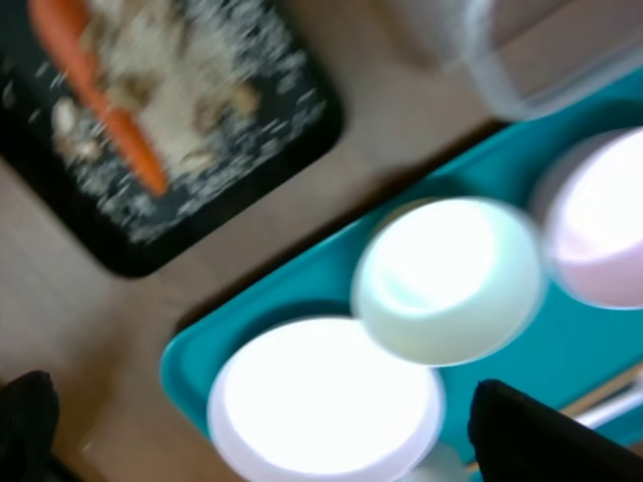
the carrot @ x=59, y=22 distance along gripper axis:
0.20 m
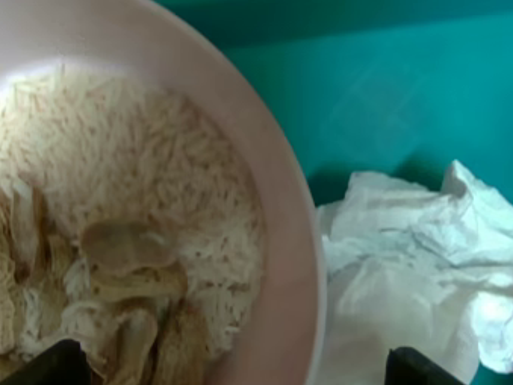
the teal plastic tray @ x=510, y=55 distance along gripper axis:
0.05 m
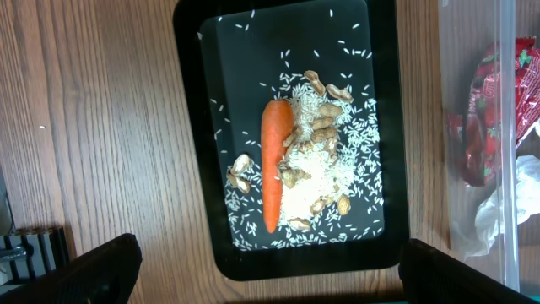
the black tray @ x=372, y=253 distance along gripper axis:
0.15 m
